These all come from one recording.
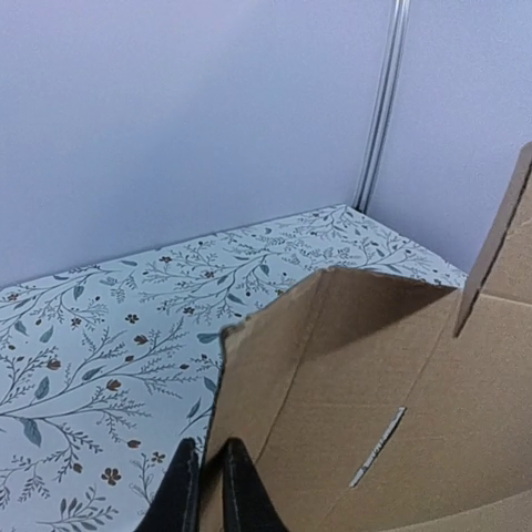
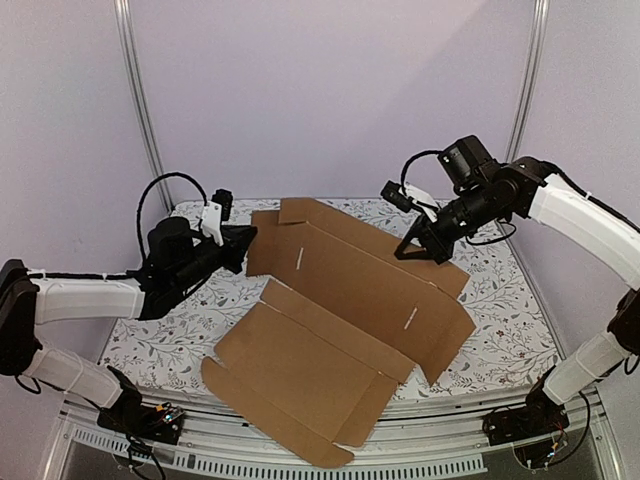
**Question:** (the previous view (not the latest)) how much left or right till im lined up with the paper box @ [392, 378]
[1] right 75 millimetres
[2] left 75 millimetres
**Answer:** 1

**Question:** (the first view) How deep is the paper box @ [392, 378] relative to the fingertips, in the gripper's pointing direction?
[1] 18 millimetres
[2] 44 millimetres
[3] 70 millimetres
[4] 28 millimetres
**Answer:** 2

